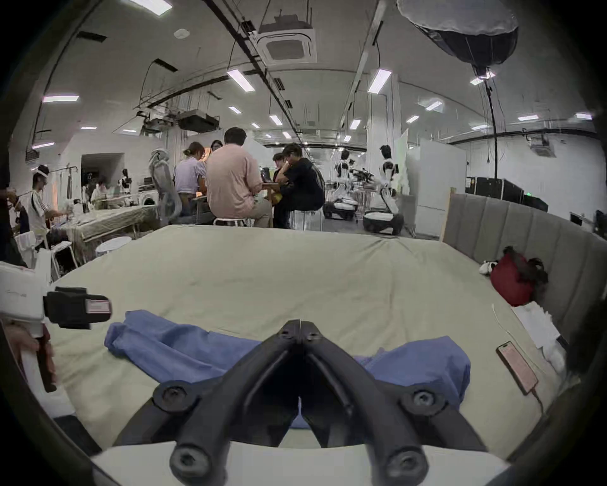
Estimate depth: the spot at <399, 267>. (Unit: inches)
22.3 in.
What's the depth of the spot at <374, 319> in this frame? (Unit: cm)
35.1 cm.
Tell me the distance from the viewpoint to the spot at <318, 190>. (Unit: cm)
192.2 cm.
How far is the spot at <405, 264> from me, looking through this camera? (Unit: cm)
59.1 cm.
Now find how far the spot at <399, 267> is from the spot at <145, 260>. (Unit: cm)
95.5 cm.
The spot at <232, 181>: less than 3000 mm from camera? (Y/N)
Y.
